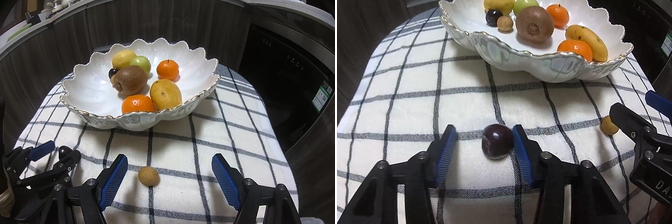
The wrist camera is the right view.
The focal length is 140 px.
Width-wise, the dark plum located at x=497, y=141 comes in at 2.5 centimeters.
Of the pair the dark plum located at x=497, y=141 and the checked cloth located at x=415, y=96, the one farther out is the checked cloth.
